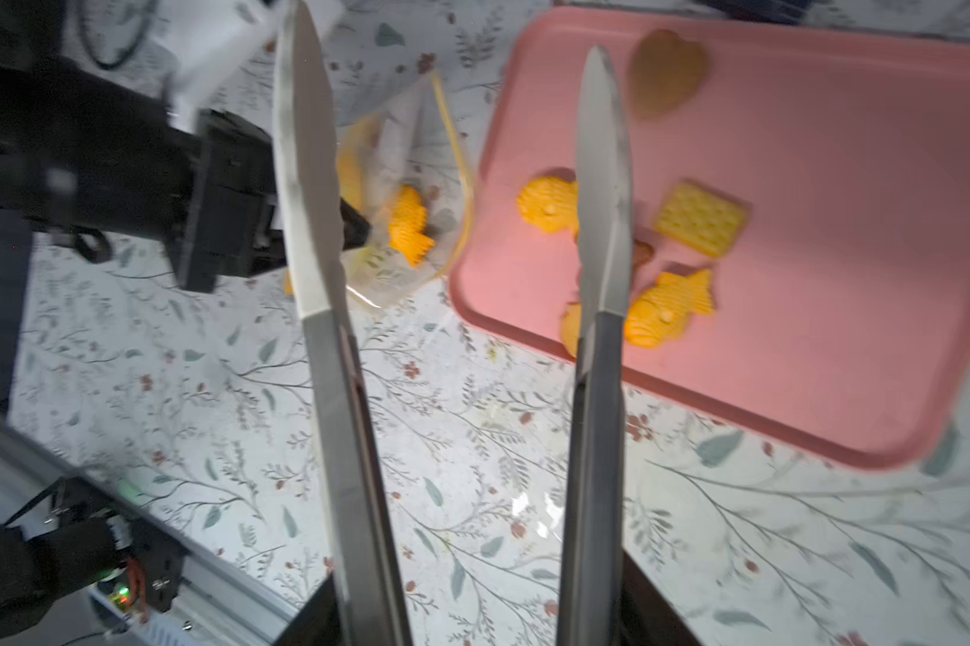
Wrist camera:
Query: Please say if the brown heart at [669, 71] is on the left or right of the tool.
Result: Right
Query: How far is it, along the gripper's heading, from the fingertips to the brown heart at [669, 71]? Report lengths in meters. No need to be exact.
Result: 0.24 meters
